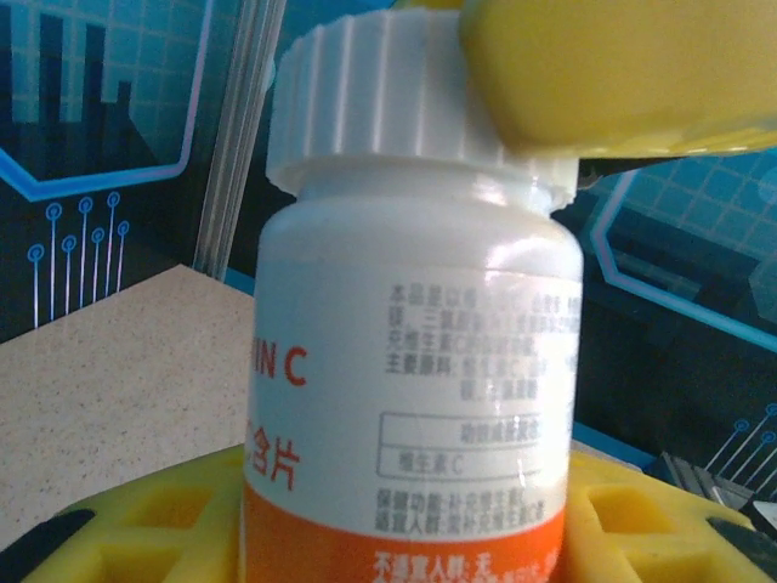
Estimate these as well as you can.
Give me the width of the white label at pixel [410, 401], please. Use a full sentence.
Measured across, the white label at pixel [410, 401] comes to 0.029 meters.
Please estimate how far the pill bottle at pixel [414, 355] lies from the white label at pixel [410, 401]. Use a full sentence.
The pill bottle at pixel [414, 355] and the white label at pixel [410, 401] are 0.005 meters apart.
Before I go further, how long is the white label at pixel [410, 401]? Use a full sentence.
Measured along its longest side, the white label at pixel [410, 401] is about 0.042 meters.
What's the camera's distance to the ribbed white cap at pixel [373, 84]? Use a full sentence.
The depth of the ribbed white cap at pixel [373, 84] is 0.052 meters.
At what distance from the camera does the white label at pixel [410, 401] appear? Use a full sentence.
In this image, the depth of the white label at pixel [410, 401] is roughly 0.051 meters.
